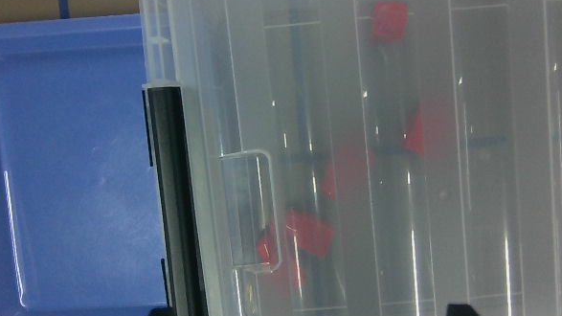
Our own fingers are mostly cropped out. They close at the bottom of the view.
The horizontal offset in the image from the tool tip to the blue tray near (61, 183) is 241 millimeters to the left.
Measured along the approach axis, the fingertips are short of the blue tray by 318 millimeters.
